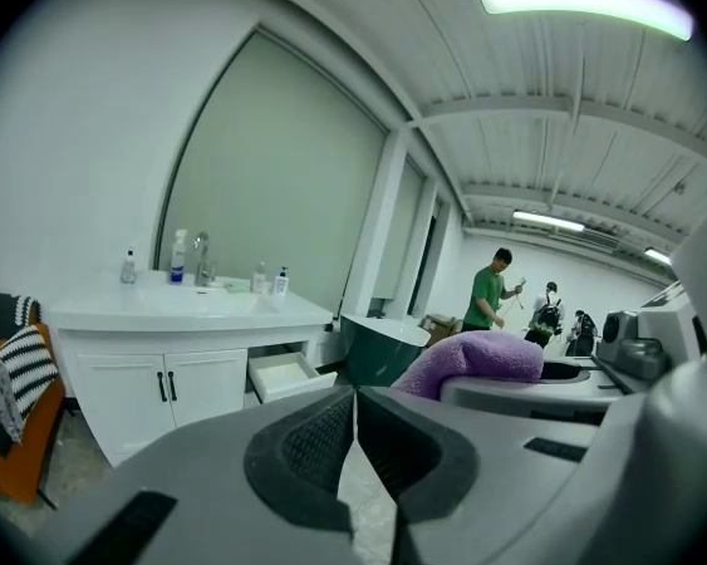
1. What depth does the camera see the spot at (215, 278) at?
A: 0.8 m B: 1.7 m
A
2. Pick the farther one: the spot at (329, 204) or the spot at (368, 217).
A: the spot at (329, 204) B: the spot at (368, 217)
B
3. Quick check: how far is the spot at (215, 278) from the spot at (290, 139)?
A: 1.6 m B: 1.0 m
B
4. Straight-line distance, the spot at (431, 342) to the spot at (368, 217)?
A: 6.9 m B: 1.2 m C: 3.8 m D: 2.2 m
D
